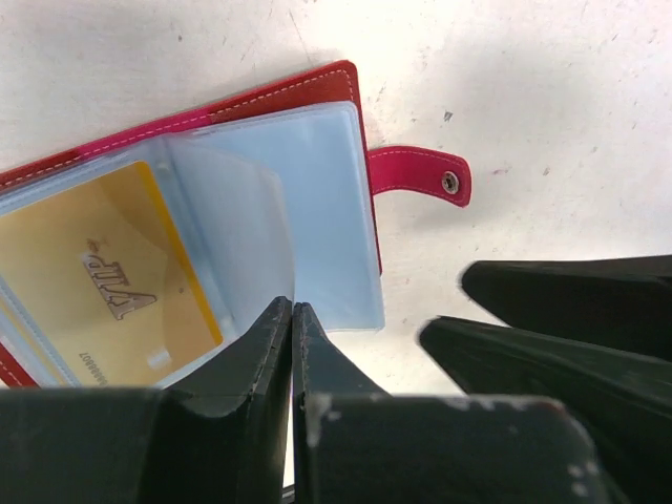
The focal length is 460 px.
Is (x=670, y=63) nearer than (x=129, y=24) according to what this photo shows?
No

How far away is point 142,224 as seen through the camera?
0.522 ft

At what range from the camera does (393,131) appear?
0.206m

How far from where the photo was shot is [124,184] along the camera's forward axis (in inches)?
5.92

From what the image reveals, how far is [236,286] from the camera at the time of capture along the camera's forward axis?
183 mm

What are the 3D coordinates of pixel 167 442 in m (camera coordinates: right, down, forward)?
(-0.013, 0.014, 0.033)

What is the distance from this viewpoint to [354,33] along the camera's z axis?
0.579 feet

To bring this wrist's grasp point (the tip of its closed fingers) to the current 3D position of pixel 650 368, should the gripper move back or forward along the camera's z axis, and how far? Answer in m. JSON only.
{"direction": "back", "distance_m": 0.034}

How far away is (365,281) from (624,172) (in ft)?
0.806

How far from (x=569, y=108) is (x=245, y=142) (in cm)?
20.2

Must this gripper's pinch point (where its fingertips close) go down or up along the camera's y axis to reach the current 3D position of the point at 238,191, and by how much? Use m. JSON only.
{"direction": "up", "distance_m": 0.040}

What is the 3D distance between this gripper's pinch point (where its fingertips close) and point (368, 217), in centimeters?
4.4

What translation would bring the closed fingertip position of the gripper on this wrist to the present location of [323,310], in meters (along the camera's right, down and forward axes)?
(0.009, 0.005, 0.039)

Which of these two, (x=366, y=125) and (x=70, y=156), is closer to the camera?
(x=70, y=156)

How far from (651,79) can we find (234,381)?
33.1cm

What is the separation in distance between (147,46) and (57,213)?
0.199ft

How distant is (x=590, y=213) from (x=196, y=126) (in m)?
0.281

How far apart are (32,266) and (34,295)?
0.42 inches

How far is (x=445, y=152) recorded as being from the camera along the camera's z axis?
0.747ft

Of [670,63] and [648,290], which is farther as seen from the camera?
[670,63]

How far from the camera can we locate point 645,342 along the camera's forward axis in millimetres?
153

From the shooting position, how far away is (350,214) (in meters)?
0.164

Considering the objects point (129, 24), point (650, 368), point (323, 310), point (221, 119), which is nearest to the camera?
point (650, 368)

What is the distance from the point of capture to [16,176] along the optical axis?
0.443 ft

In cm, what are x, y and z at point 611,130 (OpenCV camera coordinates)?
(17.3, -7.6, 29.5)

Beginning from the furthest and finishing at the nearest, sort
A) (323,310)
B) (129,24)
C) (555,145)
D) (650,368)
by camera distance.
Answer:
1. (555,145)
2. (323,310)
3. (129,24)
4. (650,368)

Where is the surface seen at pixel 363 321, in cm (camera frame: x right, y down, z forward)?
(1.1, 2.9, 19.0)
